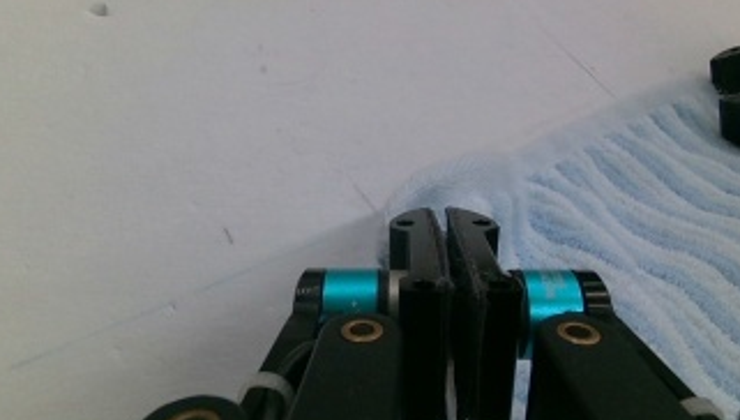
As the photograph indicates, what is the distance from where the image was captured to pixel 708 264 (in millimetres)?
177

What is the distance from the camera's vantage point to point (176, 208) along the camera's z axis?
0.139m

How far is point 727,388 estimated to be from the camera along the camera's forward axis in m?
0.142

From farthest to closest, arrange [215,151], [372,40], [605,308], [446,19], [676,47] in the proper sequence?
[676,47]
[446,19]
[372,40]
[215,151]
[605,308]

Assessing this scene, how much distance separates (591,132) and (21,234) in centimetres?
20.2

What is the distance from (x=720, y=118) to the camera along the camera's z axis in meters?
0.230

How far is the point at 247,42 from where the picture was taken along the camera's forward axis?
0.620ft

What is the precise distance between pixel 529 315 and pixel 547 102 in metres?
0.158

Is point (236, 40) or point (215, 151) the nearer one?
point (215, 151)

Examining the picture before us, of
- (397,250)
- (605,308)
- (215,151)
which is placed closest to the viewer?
(605,308)

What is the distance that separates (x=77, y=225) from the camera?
129mm

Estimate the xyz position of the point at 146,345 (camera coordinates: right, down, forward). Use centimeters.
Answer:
(-5.1, 3.1, 11.6)

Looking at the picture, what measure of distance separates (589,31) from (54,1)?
0.243 meters

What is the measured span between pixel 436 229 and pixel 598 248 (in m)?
0.093

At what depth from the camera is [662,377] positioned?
6.5cm

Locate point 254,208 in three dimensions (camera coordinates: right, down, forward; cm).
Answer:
(-3.3, 0.0, 14.5)

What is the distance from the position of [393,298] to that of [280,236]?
0.066 meters

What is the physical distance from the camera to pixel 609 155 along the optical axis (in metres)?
0.203

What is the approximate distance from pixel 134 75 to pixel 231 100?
1.22 inches

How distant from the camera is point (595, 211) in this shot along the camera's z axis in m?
0.181

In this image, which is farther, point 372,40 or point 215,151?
point 372,40

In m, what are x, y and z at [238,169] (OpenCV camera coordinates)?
(-0.039, -0.012, 0.152)

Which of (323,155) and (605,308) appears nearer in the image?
(605,308)
